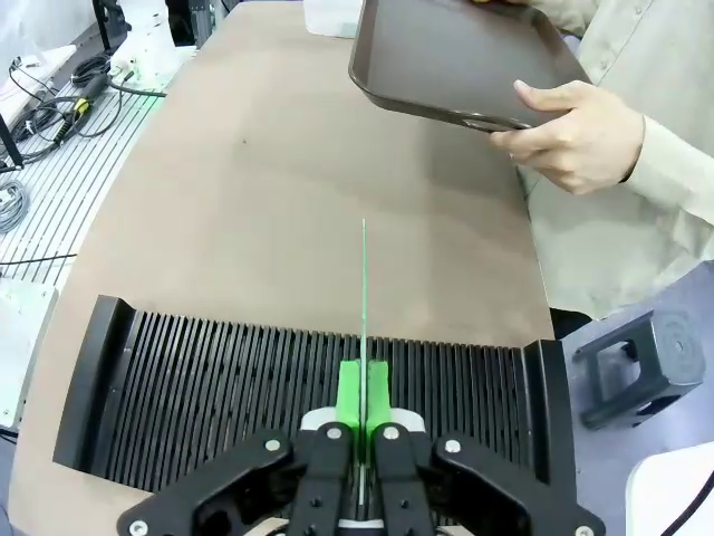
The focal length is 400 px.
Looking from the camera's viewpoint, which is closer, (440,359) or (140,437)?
(140,437)

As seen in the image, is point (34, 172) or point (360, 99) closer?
point (360, 99)

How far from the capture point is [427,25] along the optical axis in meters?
0.450

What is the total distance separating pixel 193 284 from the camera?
42.6 centimetres

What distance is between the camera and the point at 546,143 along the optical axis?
28.4 centimetres

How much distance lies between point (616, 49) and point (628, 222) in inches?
8.59

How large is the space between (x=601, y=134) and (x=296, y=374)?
0.343 metres

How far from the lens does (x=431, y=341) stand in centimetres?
41.5

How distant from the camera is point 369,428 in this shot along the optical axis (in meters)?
0.113

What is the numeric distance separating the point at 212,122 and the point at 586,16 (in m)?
0.648

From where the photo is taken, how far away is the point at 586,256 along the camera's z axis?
0.480 metres

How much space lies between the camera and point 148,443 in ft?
1.016

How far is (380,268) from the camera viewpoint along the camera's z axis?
45.8 centimetres

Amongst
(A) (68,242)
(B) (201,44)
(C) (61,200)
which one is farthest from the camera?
(B) (201,44)

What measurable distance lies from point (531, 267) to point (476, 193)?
0.434 feet

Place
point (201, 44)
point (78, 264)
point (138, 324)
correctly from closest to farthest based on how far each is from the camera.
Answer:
point (138, 324) < point (78, 264) < point (201, 44)

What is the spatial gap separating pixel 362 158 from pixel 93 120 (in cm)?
72.6

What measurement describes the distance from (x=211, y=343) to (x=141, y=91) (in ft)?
2.684

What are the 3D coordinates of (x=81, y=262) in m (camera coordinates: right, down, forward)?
(-0.349, -0.018, 0.425)

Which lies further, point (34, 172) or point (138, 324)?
point (34, 172)

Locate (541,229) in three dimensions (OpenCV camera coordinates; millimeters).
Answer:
(258, -66, 518)

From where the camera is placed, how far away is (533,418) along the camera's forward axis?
353 millimetres

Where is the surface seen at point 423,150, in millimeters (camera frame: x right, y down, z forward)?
(100, -191, 579)
